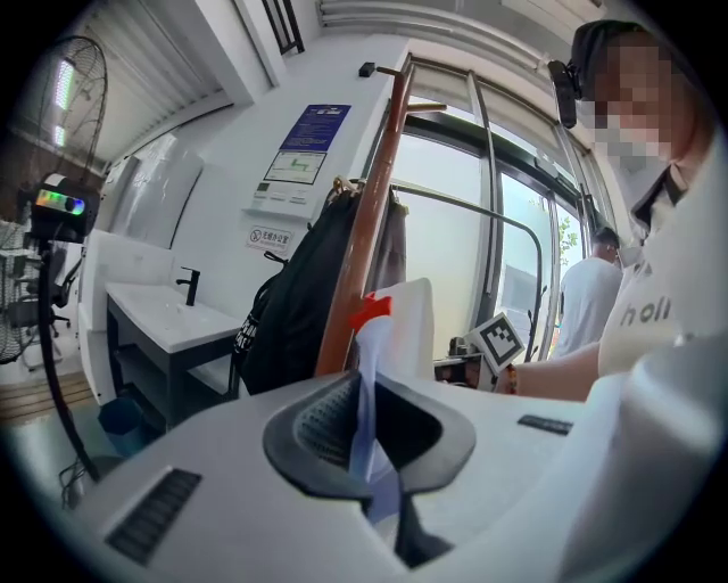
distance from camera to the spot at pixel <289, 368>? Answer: Maybe 34.2 cm.
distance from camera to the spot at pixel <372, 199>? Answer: Maybe 20.3 cm.
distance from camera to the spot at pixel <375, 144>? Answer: Maybe 101.3 cm.
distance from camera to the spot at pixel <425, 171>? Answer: Maybe 111.0 cm.
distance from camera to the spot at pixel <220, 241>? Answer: Maybe 75.9 cm.
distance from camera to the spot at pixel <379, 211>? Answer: Maybe 20.5 cm.
